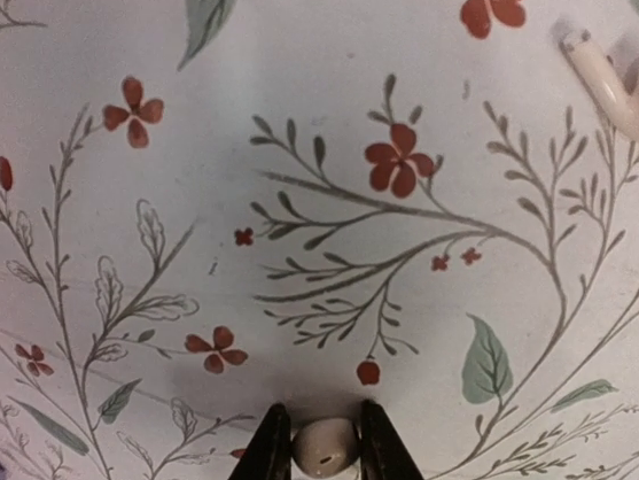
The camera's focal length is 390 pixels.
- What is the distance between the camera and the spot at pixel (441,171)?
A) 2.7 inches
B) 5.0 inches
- A)
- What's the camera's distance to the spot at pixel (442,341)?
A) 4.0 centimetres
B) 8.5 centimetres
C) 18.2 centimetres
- B)
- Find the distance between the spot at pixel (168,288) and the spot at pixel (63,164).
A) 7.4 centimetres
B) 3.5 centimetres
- B)
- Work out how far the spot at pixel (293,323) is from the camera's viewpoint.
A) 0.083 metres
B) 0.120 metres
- A)
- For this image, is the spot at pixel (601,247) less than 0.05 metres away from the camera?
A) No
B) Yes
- A)
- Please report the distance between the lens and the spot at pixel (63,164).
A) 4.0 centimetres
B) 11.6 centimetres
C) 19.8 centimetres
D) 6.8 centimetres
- D)
